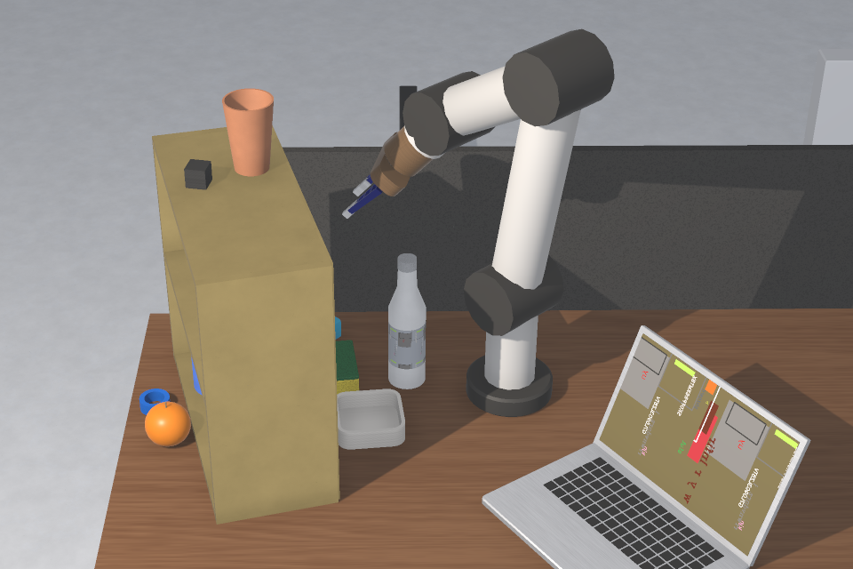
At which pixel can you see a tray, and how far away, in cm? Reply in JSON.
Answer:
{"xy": [370, 419], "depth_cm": 242.1}

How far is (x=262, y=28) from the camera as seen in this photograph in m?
5.31

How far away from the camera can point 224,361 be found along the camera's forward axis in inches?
81.50

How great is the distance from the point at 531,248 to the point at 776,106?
9.143 feet

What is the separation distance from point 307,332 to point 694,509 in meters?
0.62

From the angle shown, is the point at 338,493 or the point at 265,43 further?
the point at 265,43

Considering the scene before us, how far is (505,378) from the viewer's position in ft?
7.96

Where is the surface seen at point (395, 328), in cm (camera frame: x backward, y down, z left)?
(-243.4, 6.9, 4.8)

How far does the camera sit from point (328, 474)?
2.23m

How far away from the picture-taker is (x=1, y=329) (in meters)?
3.79

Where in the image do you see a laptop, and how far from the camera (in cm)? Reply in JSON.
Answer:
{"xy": [660, 475], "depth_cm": 226.4}

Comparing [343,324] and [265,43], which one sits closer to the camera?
[343,324]

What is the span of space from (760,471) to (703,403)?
13.4 centimetres

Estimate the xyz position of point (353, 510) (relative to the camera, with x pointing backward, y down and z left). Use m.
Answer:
(-2.246, 0.329, 0.107)

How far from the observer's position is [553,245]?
2967 millimetres

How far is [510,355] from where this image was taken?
2.40m

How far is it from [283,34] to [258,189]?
3161 millimetres

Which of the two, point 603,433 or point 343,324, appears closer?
point 603,433

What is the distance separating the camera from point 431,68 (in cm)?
505.3
